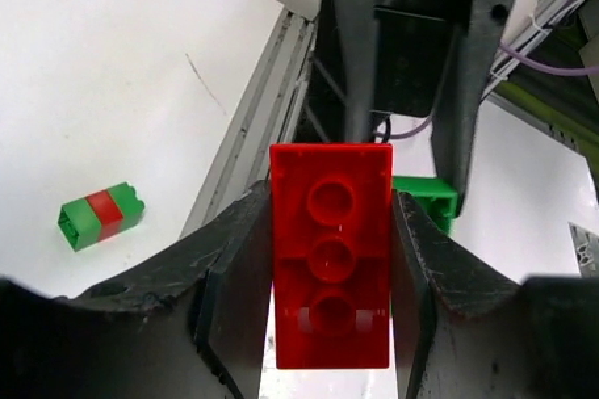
To pick up the small green brick located at (80, 225), how wide is it across?
1.2 inches
How much distance lies between the green lego located at (436, 196) and the small green brick located at (80, 225), point to point?
13.8 inches
What's the z-distance of the green lego located at (436, 196) from the camera?
7.1 inches
Need depth of the small green brick located at (80, 225) from the camera.
16.5 inches
